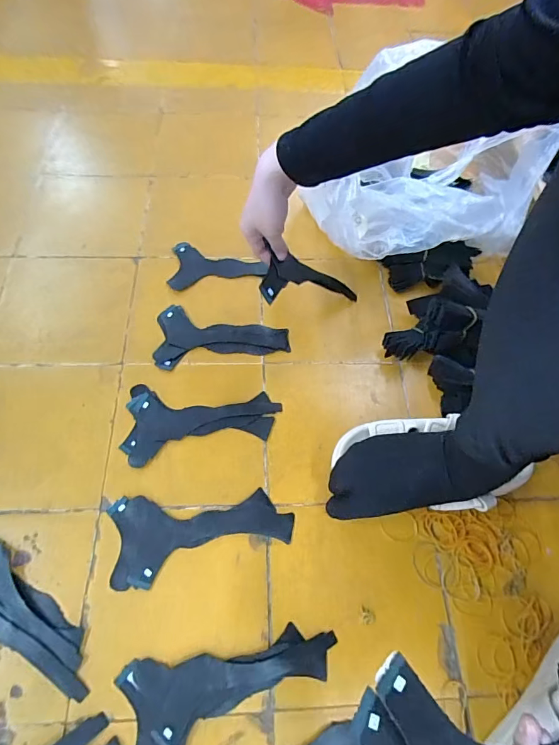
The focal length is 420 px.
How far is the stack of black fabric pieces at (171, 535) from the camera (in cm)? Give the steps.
Edge pixels: (120, 544), (292, 532)
Real size ≈ 20.4 cm
Size in pixels = √((292 - 120)² + (544 - 532)²) = 172 px
Depth = focal length × real size / size in pixels = 420 × 20.4 / 172 = 49.8 cm
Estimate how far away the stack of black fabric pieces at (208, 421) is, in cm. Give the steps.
Edge pixels: (128, 401), (280, 412)
Real size ≈ 20.4 cm
Size in pixels = √((280 - 128)² + (412 - 401)²) = 152 px
Depth = focal length × real size / size in pixels = 420 × 20.4 / 152 = 56.4 cm
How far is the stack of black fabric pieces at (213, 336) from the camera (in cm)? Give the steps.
Edge pixels: (153, 352), (288, 331)
Real size ≈ 20.2 cm
Size in pixels = √((288 - 153)² + (352 - 331)²) = 137 px
Depth = focal length × real size / size in pixels = 420 × 20.2 / 137 = 61.9 cm
